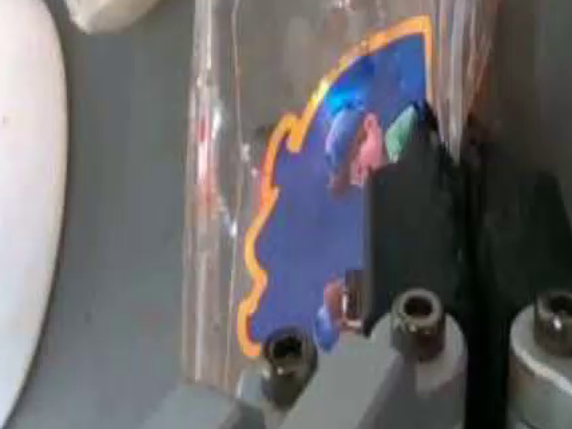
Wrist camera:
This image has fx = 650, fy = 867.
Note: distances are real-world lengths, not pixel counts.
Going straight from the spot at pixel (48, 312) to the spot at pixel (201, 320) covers 12.1 cm.
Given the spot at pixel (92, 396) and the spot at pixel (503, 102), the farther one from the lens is the spot at pixel (92, 396).
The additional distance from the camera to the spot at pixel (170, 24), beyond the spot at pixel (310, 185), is 9.5 cm.
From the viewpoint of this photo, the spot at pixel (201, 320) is 20.8 cm away.
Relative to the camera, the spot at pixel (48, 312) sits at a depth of 30.3 cm.
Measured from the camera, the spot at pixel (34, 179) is 30.4 cm away.
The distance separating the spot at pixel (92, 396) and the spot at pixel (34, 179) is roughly 8.2 cm.
